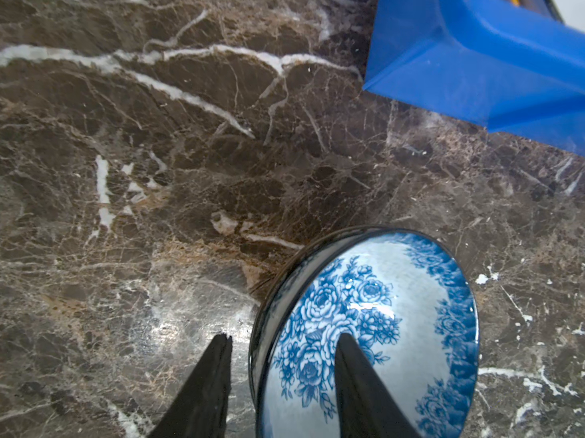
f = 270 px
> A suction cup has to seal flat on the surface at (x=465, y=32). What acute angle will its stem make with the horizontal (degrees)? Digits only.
7
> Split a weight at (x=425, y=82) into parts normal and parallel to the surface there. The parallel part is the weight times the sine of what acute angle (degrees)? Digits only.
84
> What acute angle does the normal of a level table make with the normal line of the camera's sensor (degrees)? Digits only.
15
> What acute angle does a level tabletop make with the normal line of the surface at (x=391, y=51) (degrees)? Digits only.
5
